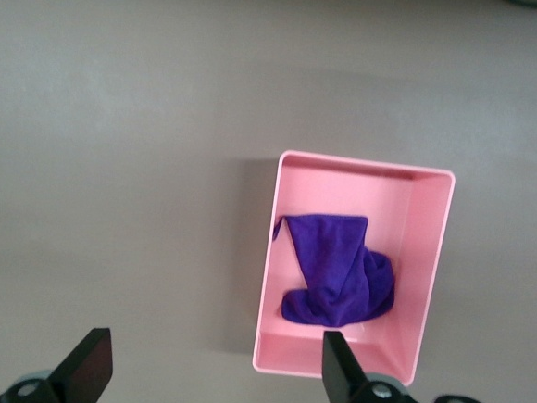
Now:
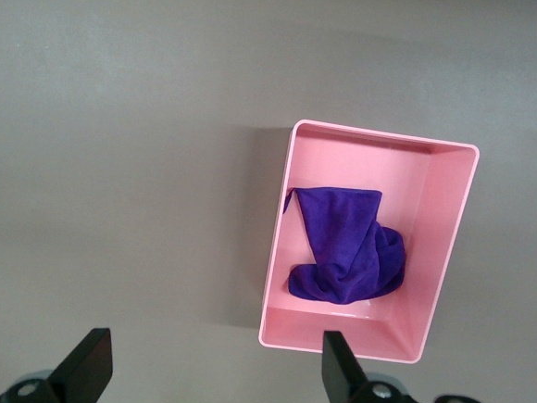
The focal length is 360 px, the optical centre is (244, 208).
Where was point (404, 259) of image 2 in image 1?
[393, 282]
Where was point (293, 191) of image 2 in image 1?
[283, 218]
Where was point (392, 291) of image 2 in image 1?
[383, 314]
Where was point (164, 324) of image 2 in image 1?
[160, 352]
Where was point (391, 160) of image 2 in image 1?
[375, 187]
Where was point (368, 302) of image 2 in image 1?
[362, 326]
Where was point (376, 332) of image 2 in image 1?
[369, 355]
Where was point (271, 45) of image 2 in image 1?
[258, 84]
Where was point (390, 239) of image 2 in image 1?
[378, 263]
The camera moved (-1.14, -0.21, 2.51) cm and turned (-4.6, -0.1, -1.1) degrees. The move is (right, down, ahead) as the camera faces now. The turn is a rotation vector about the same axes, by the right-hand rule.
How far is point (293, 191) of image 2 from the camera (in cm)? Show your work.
In image 1: (283, 218)
Lens distortion: small
With the camera's turn undone = (283, 218) rotated by (4.6, 0.1, 1.1) degrees = (284, 190)
Disparity in x = 284 - 293 = -9 px, too small to triangulate
Estimated depth ≈ 56.6 cm
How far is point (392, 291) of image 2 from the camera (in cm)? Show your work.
In image 1: (383, 314)
Lens distortion: small
With the camera's turn undone = (383, 314) rotated by (4.6, 0.1, 1.1) degrees = (379, 286)
Disparity in x = 379 - 392 = -13 px
Pixels from centre = 379 - 244 = 135 px
Depth = (focal length × move right - pixels from centre × move ahead) / disparity = (360 × (-1.14) - 135 × 2.51) / (-13) = (-410.4 - 338.85) / (-13) = -749.25 / (-13) = 57.6 cm
